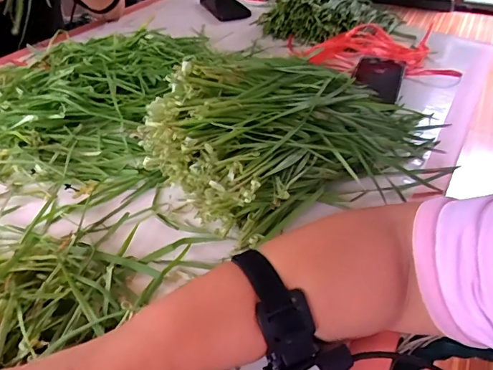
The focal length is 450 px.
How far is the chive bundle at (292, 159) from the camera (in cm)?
51.0
